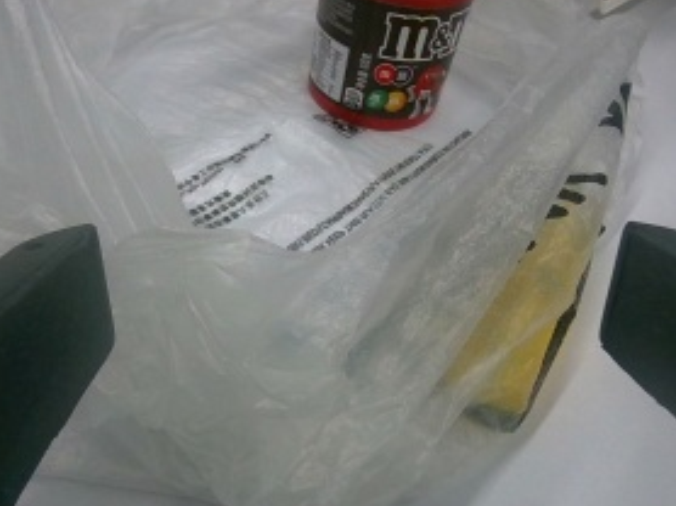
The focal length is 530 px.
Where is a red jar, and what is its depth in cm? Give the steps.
Position in the image: (392, 42)
Edge pixels: (314, 48), (455, 48)
Apparent span = 455 - 314 = 141 px
Real span ≈ 6.0 cm
Distance from the camera = focal length * real span / apparent span = 530 * 6.0 / 141 = 22.6 cm
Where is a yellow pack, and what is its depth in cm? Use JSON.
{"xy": [521, 322], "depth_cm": 14.5}
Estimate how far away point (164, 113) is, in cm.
23.2
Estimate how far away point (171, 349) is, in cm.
10.2
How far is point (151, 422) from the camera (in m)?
0.109
